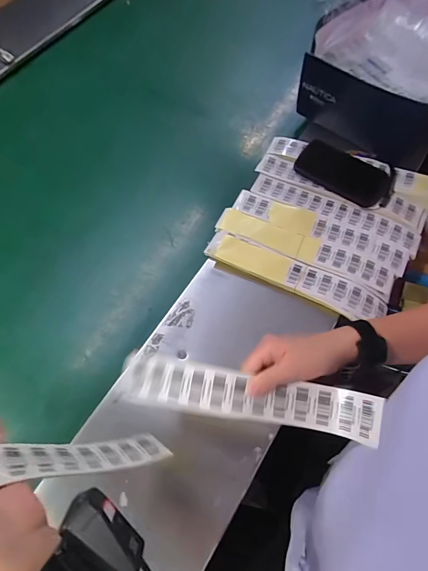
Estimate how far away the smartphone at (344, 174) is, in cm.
67.9
